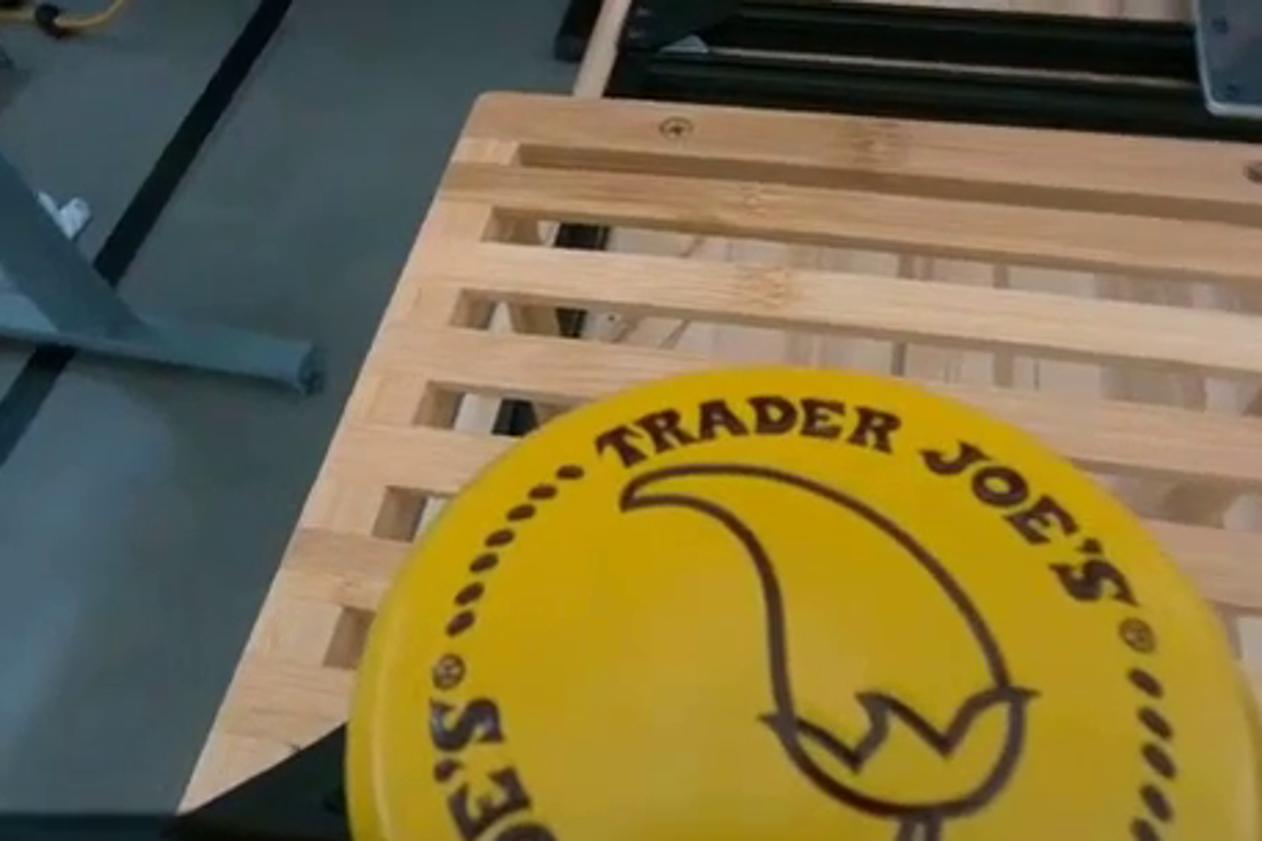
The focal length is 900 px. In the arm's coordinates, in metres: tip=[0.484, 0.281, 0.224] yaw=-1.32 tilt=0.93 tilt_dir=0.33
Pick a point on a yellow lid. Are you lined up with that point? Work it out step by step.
Yellow lid: at (808, 734)
Where the gripper would land if lowered straight down: (699, 663)
Gap right in the picture ≈ 0.007 m
Gap up in the picture ≈ -0.025 m
Picture right, in the arm's axes = (cos(yaw), sin(yaw)) = (cos(-1.32), sin(-1.32)) = (0.248, -0.969)
Picture up, in the arm's axes = (-sin(yaw), cos(yaw)) = (0.969, 0.248)
Move = gap right × picture right + gap up × picture up = 0.007 × (0.248, -0.969) + (-0.025) × (0.969, 0.248) = (-0.022, -0.013) m
New position = tip + move = (0.484, 0.281) + (-0.022, -0.013) = (0.462, 0.268) m
Distance to move = √((-0.022)² + (-0.013)²) = 0.026 m
Lined up (within 0.02 m)? 0.026 ≥ 0.02, so no
